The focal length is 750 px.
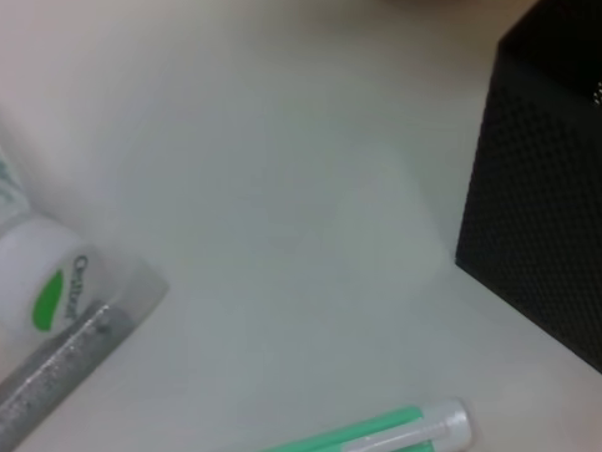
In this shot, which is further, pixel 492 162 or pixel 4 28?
pixel 4 28

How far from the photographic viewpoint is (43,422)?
229 mm

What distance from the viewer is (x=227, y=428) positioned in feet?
0.730

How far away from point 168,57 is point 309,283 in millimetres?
103

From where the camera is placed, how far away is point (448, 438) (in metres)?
0.203

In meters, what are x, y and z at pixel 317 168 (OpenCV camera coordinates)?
(0.005, -0.019, 0.255)

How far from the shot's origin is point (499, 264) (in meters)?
0.212

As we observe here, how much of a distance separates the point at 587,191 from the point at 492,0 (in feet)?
0.466

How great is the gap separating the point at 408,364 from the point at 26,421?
11.1 cm

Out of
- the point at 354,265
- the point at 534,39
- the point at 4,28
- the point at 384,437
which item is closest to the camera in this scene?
the point at 534,39

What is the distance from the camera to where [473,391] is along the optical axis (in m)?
0.219

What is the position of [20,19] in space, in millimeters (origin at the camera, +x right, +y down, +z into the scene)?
(-105, -77, 293)

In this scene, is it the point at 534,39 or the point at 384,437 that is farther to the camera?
the point at 384,437

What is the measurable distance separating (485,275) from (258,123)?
0.095 meters

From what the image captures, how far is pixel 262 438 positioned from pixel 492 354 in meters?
0.073

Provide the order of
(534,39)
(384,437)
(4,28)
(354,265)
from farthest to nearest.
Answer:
(4,28) > (354,265) > (384,437) > (534,39)

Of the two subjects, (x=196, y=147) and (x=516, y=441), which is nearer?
(x=516, y=441)

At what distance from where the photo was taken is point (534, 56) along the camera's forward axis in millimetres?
160

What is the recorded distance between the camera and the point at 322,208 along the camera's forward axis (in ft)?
0.815

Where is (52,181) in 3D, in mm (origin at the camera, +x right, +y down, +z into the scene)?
(-84, -15, 263)

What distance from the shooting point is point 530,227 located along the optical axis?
0.183 meters

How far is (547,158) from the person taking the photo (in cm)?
15.6

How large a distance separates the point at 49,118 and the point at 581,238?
0.189 meters
